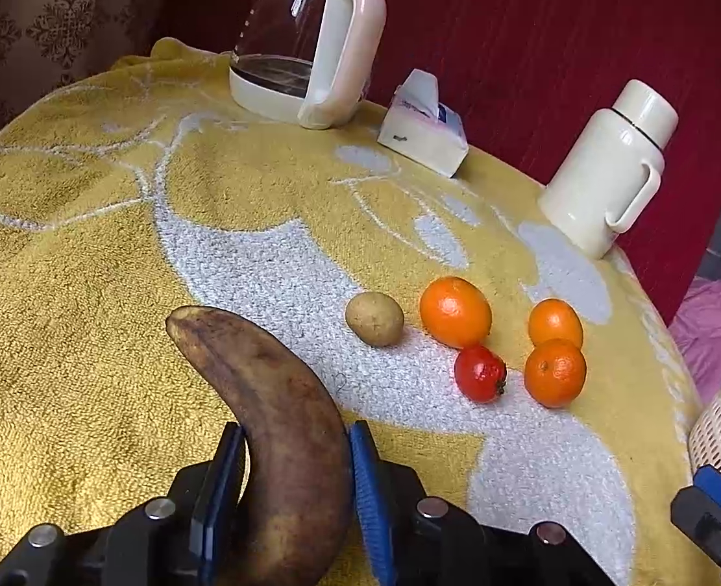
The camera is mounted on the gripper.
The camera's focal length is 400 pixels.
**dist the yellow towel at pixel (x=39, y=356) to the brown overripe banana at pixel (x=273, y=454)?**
10.4 centimetres

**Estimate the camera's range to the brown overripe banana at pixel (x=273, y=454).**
10.3 centimetres

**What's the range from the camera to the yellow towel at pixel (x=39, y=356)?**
11.7 centimetres

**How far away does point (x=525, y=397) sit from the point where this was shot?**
22.1 centimetres

